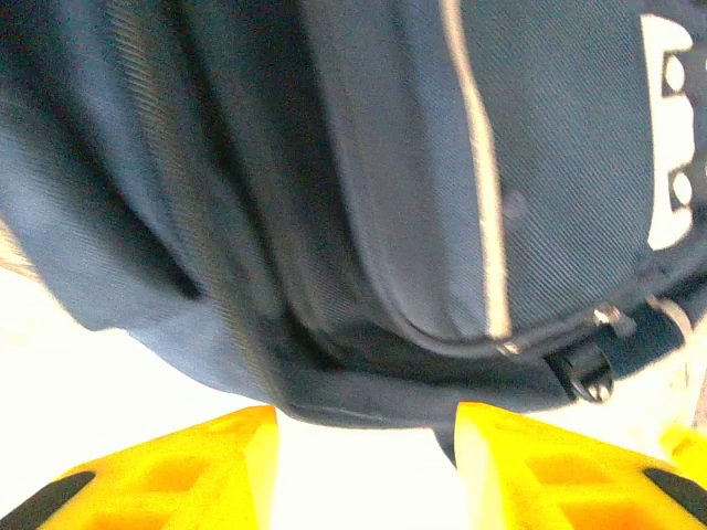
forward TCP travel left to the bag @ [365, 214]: 0.06 m
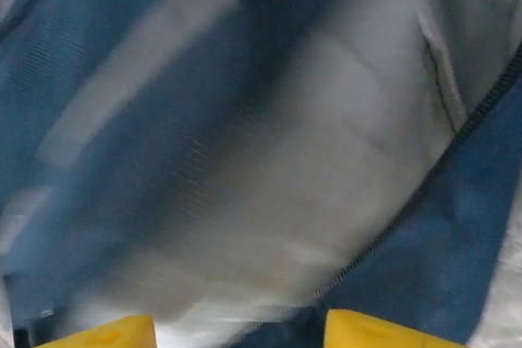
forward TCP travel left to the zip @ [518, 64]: 0.10 m
